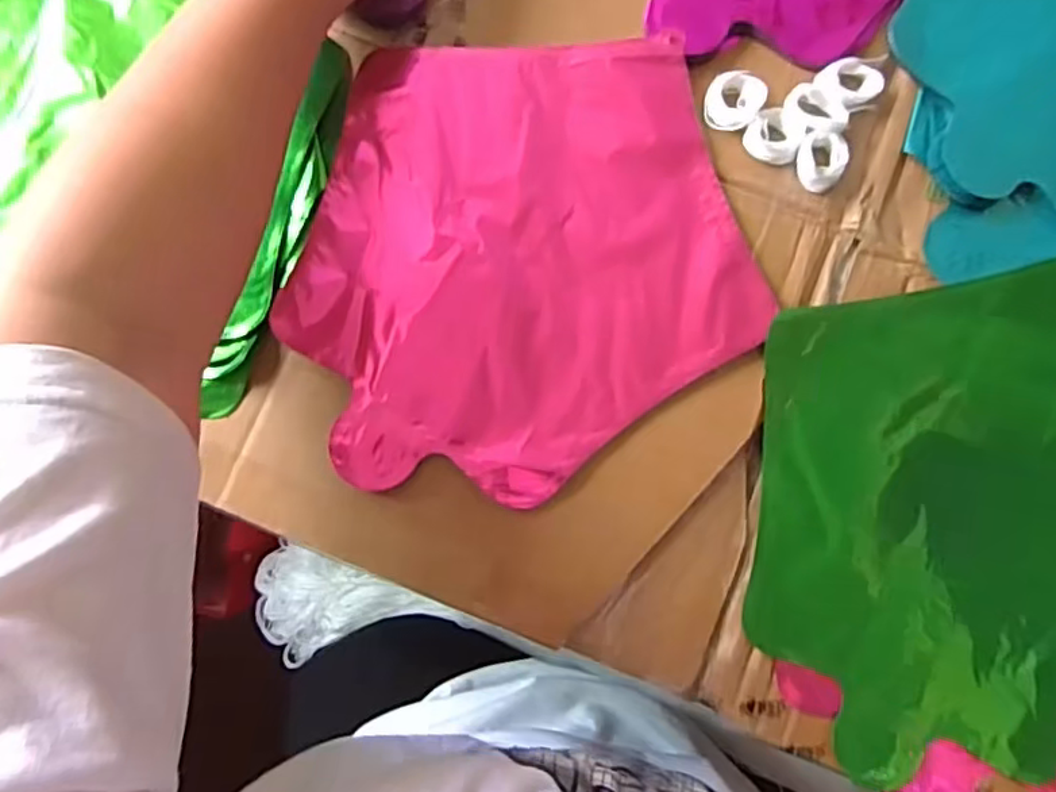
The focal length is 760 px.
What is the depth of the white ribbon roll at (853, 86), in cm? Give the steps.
Edge pixels: (831, 63), (874, 100)
Physical span ≈ 3.0 cm
Span in the image = √((874 − 831)² + (100 − 63)²) = 57 px
Distance from the camera = focal length × physical span / span in the image = 760 × 3.0 / 57 = 40.0 cm
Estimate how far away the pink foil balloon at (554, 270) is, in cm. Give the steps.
Edge pixels: (271, 309), (779, 309)
Physical span ≈ 25.6 cm
Span in the image = 779 − 271 = 508 px
Distance from the camera = focal length × physical span / span in the image = 760 × 25.6 / 508 = 38.3 cm
